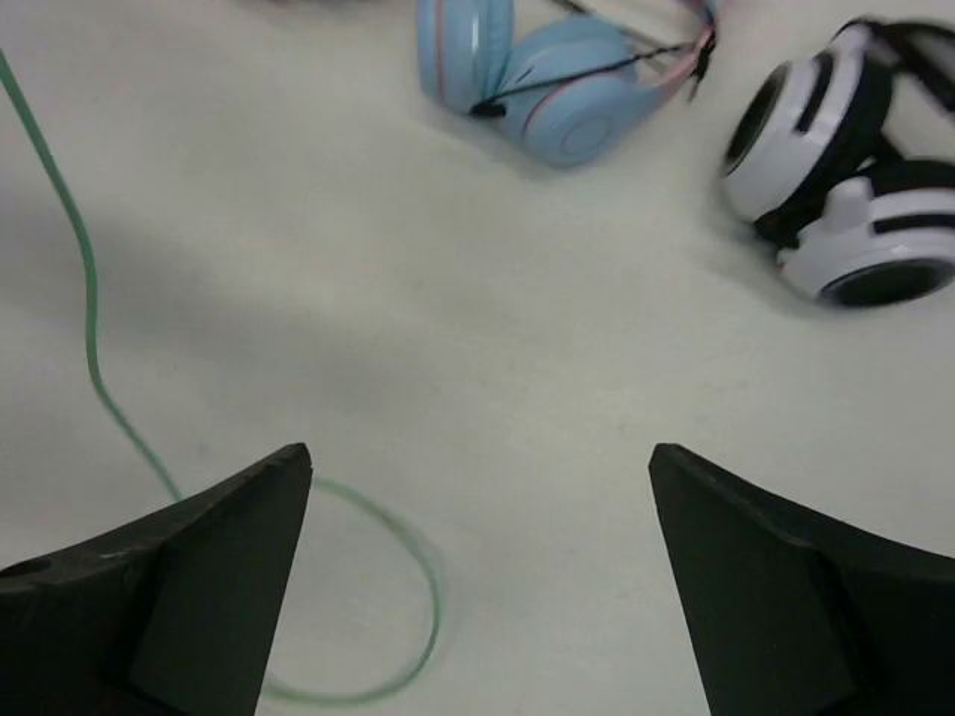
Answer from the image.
Q: To wedge a folded napkin into the gap between the headphones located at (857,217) and the padded cup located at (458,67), which side of the headphones should it go against, from the camera's view: right or left?
A: left
Q: Would turning the camera right reduce the error in centring the headphones?
A: yes
